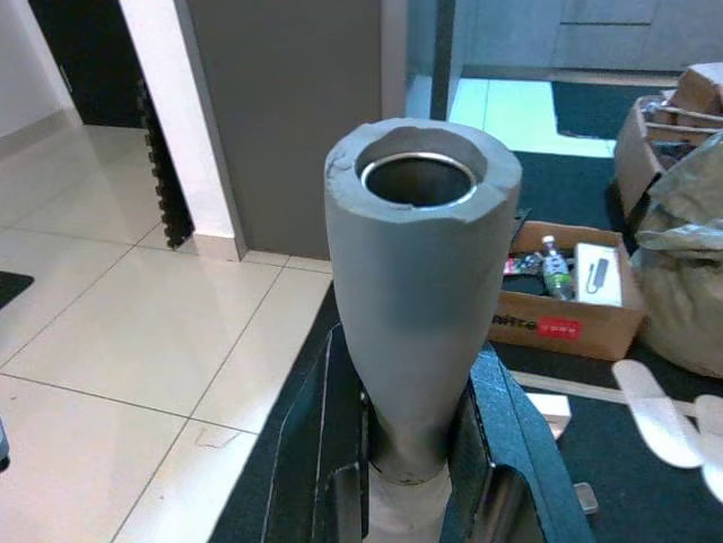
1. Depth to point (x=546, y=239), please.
1.251 m.
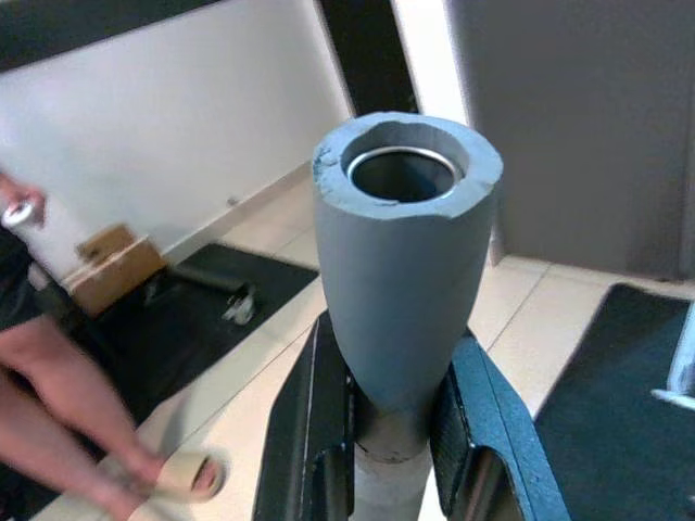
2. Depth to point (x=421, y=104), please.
1.225 m.
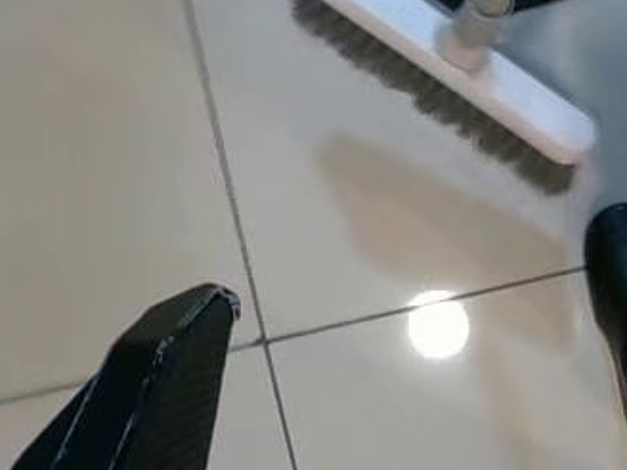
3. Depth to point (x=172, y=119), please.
0.695 m.
